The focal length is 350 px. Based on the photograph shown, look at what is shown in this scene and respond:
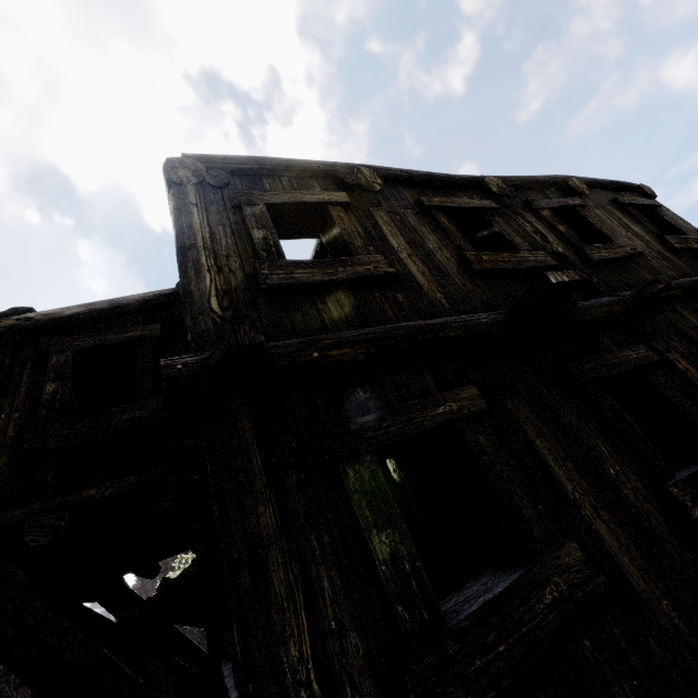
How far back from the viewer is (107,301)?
5027 millimetres

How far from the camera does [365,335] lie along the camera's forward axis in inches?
104

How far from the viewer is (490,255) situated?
4.06 m

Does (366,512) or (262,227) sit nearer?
(366,512)

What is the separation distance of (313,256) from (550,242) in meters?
3.37

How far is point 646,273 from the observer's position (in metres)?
5.04

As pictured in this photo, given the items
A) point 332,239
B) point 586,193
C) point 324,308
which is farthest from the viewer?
point 586,193

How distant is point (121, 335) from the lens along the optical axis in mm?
4734

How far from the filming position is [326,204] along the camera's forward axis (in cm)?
389

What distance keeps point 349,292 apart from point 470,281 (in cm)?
146

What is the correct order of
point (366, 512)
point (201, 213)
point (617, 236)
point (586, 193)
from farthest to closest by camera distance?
point (586, 193)
point (617, 236)
point (201, 213)
point (366, 512)

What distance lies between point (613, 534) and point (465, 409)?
1.23m

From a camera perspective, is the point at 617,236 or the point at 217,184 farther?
the point at 617,236

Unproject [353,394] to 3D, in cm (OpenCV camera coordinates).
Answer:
(3, 32, 246)

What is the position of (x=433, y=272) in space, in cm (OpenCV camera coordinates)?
(90, -81, 370)

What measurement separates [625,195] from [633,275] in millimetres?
3287

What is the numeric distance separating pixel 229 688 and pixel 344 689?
1.20m

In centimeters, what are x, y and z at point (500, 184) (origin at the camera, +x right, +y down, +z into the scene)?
(237, -258, 548)

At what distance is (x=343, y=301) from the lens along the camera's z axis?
10.0 feet

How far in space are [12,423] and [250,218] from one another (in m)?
3.47

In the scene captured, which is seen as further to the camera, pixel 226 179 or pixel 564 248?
pixel 564 248

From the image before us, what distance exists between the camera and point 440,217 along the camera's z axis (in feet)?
14.6

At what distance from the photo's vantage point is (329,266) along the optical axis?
319 cm
